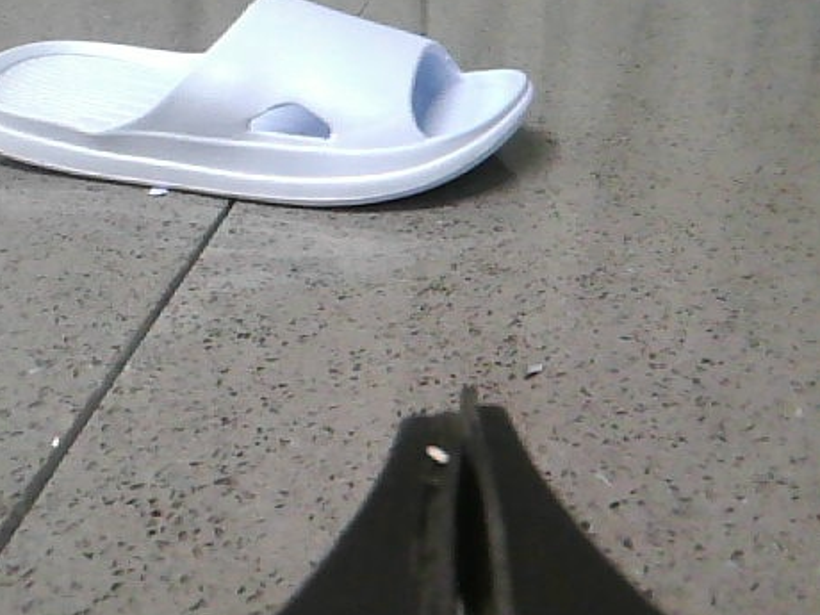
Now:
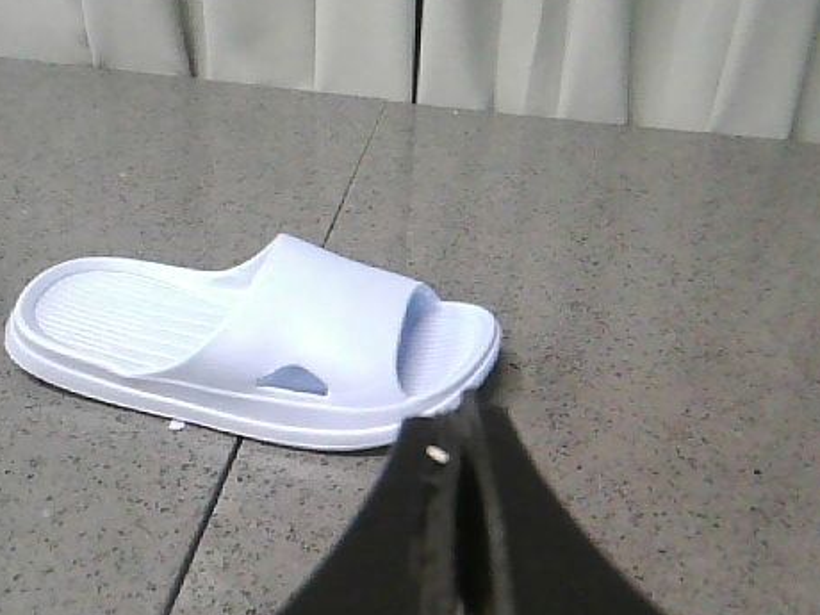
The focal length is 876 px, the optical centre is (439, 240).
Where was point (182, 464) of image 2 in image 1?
[164, 221]
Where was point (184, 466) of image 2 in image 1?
[166, 222]
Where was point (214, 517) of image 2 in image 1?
[201, 261]
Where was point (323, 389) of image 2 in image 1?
[326, 130]
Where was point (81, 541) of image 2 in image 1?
[38, 282]
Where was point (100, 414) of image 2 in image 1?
[69, 185]
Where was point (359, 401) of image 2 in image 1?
[369, 142]
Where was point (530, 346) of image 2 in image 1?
[568, 127]
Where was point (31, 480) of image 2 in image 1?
out of view
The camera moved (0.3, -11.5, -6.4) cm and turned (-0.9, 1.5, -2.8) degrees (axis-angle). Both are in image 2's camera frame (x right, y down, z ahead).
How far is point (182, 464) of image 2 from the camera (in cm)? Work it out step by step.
Match in image 1: (164, 221)
Lens distortion: small
Corrected for the turn = (164, 221) rotated by (0.9, -1.5, 2.8) degrees = (140, 193)
Shift in y = 193 - 464 = -271 px
Pixels from centre = 193 - 240 = -47 px
Depth = (focal length * move down - pixels from centre * move ahead) / shift = (876 * (-11.5) - (-47) * (-6.4)) / (-271) = (-10074 - 300.8) / (-271) = -10374.8 / (-271) = 38.3 cm
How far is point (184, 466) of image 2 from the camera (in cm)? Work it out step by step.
Match in image 1: (166, 222)
Lens distortion: small
Corrected for the turn = (166, 222) rotated by (0.9, -1.5, 2.8) degrees = (142, 194)
Shift in y = 194 - 466 = -272 px
Pixels from centre = 194 - 240 = -46 px
Depth = (focal length * move down - pixels from centre * move ahead) / shift = (876 * (-11.5) - (-46) * (-6.4)) / (-272) = (-10074 - 294.4) / (-272) = -10368.4 / (-272) = 38.1 cm
